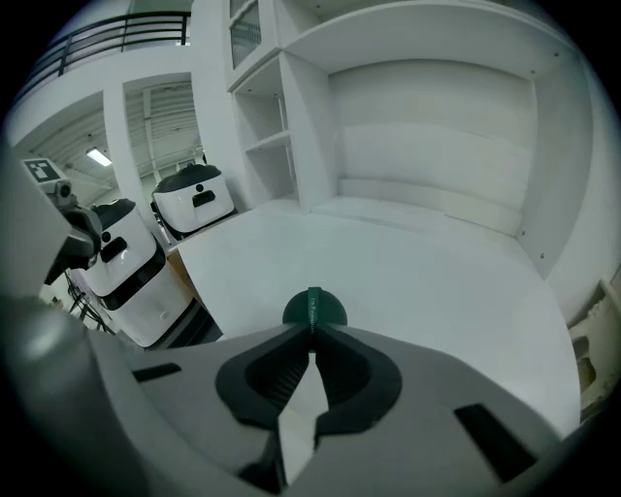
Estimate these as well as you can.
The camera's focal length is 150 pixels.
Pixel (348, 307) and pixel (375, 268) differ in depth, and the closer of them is pixel (348, 307).
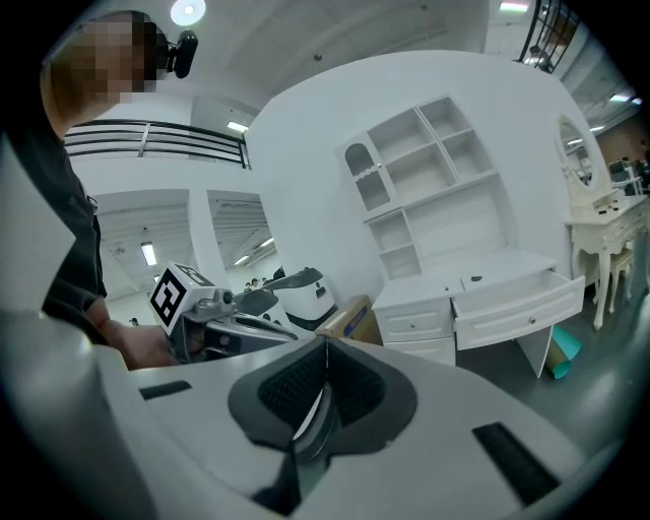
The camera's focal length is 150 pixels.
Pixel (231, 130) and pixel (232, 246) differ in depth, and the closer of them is pixel (231, 130).
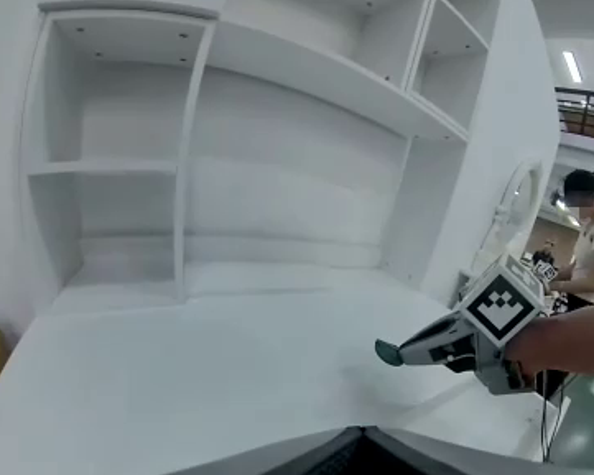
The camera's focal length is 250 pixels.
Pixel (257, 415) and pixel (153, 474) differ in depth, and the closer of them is pixel (153, 474).
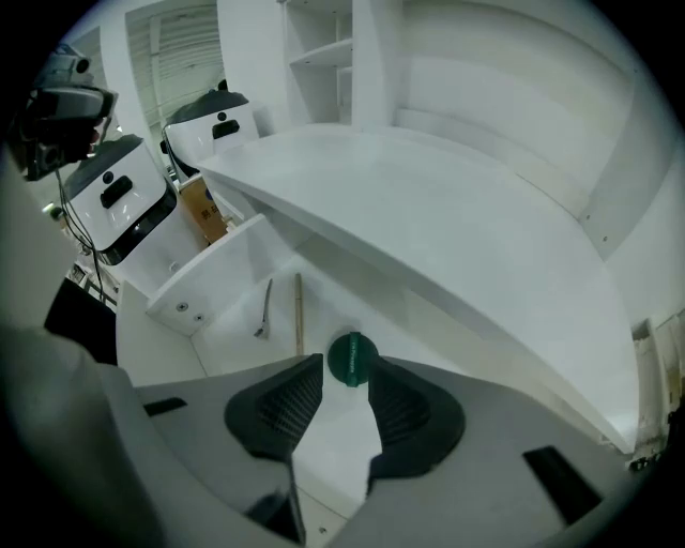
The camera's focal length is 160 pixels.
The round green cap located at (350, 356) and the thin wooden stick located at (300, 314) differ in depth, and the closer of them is the round green cap.
